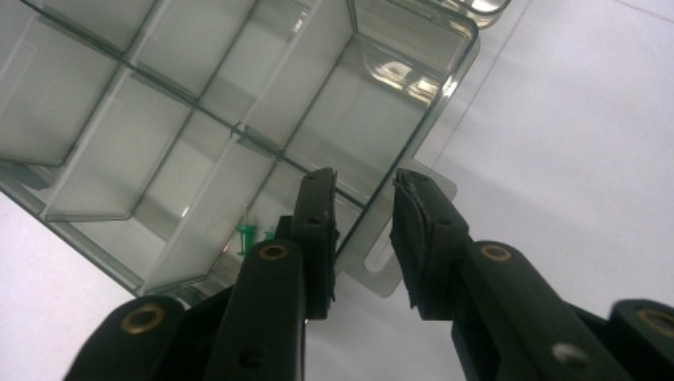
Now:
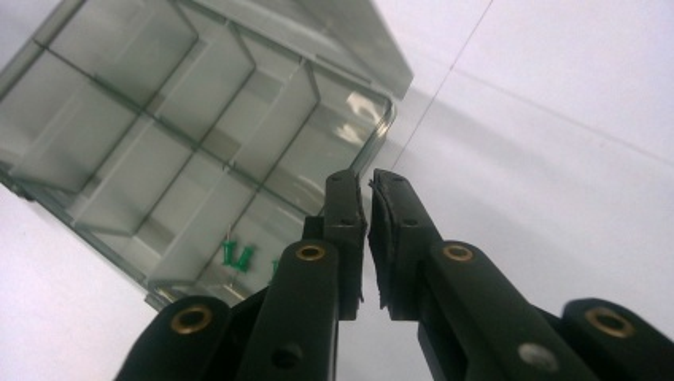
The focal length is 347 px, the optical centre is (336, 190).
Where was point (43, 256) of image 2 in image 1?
[30, 242]
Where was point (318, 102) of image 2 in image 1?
[354, 33]
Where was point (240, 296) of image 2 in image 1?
hidden
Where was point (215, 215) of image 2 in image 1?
[224, 197]
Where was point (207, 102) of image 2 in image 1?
[204, 41]
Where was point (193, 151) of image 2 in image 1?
[192, 109]
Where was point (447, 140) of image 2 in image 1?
[536, 82]
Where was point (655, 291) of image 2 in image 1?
out of view
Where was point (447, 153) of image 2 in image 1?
[536, 101]
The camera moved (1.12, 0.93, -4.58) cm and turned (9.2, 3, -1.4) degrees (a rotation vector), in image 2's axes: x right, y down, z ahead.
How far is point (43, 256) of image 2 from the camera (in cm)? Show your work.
In image 1: (30, 242)
Lens distortion: small
Corrected for the turn = (30, 242) rotated by (-9.2, -3, 1.4) degrees = (-19, 297)
Shift in x = -19 - 43 = -62 px
Pixels from centre = -19 - 336 = -355 px
Depth = (focal length · move right - pixels from centre · move ahead) / shift = (347 · 1.12 - (-355) · (-4.58)) / (-62) = (388.64 - 1625.9) / (-62) = -1237.26 / (-62) = 20.0 cm
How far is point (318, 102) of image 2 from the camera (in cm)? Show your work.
In image 1: (354, 33)
Lens distortion: small
Corrected for the turn = (354, 33) rotated by (-9.2, -3, 1.4) degrees = (338, 97)
Shift in x = 338 - 318 = 20 px
Pixels from centre = 338 - 336 = 2 px
Depth = (focal length · move right - pixels from centre · move ahead) / shift = (347 · 1.12 - 2 · (-4.58)) / 20 = (388.64 - (-9.16)) / 20 = 397.8 / 20 = 19.9 cm
